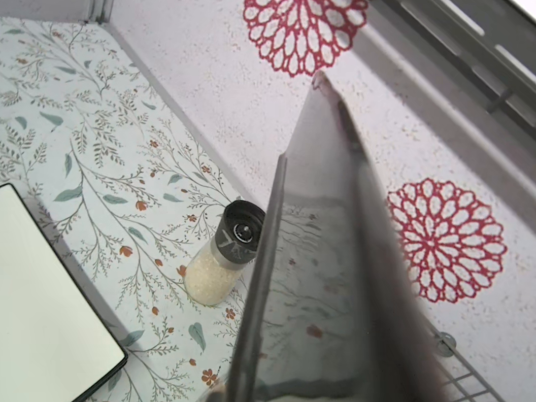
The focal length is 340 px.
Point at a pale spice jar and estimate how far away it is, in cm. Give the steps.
Pixel: (213, 271)
Opposite edges: (196, 300), (257, 206)
Apparent span = √((257 - 196)² + (300 - 206)²) = 112 px
Actual span ≈ 13.4 cm
Depth = focal length × actual span / apparent span = 340 × 13.4 / 112 = 40.7 cm
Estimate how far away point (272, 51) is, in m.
0.53
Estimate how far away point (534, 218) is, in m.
0.40
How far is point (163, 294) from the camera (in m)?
0.42
